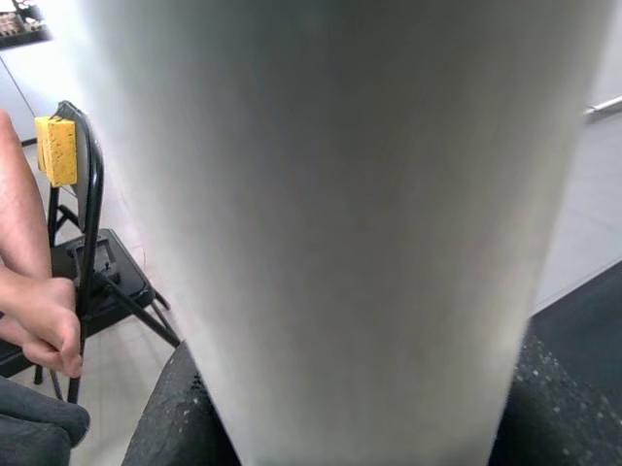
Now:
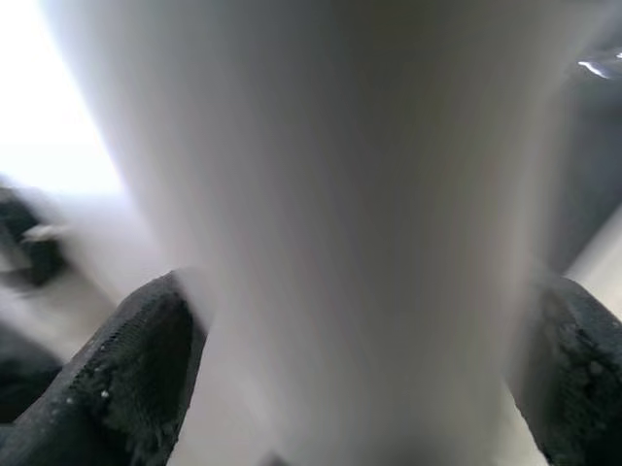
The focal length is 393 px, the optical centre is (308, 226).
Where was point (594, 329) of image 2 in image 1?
on the gripper
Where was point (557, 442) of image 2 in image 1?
on the gripper
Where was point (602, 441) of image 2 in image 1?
on the gripper
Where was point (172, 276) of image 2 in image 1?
moved
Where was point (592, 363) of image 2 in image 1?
on the gripper
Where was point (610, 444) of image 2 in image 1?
on the gripper
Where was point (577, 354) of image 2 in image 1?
on the gripper
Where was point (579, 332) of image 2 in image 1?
on the gripper
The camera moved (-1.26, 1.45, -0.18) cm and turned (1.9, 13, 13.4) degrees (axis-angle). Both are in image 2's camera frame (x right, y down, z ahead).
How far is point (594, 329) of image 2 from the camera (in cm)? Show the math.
In image 1: it moves with the camera, so can't triangulate
Depth by eye ~ 6.9 cm
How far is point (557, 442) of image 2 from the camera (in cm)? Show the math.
In image 1: it moves with the camera, so can't triangulate
Depth by eye ~ 7.1 cm
